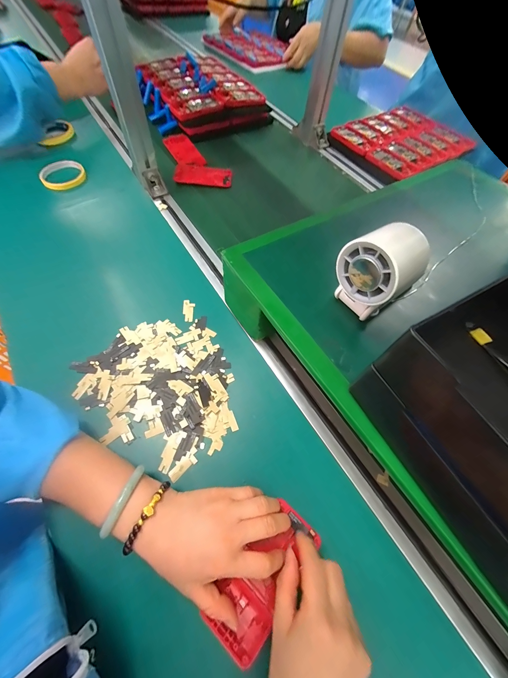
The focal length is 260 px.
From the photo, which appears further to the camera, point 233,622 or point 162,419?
point 162,419

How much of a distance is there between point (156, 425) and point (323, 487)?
57.3 centimetres

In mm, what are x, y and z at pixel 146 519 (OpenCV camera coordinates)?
(-98, 163, 240)

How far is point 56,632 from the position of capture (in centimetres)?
18.2

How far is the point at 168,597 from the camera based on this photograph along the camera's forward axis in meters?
0.250

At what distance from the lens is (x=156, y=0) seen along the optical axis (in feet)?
3.303

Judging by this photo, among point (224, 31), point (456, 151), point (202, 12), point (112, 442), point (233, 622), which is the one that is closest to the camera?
point (233, 622)

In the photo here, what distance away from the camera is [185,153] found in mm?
609

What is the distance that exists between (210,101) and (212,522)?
0.836 m

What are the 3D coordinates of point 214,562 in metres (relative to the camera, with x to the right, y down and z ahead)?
(-0.034, 0.192, 0.229)

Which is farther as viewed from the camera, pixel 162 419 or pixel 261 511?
pixel 162 419

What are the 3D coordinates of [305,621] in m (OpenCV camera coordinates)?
(0.041, 0.226, 0.212)

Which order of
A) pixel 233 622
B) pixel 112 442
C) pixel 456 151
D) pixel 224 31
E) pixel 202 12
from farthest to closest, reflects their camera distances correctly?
pixel 202 12
pixel 224 31
pixel 456 151
pixel 112 442
pixel 233 622

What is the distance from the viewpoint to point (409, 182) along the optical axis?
434mm

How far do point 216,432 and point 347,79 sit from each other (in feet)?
4.563

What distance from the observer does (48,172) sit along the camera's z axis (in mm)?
549

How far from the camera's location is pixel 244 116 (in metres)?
0.669

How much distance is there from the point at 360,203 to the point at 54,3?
4.111ft

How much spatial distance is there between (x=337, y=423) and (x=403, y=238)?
9.04 inches

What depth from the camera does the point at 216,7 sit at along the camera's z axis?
108.6cm

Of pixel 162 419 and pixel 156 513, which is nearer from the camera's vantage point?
pixel 156 513

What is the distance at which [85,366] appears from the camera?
0.365 metres

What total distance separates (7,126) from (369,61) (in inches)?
43.34
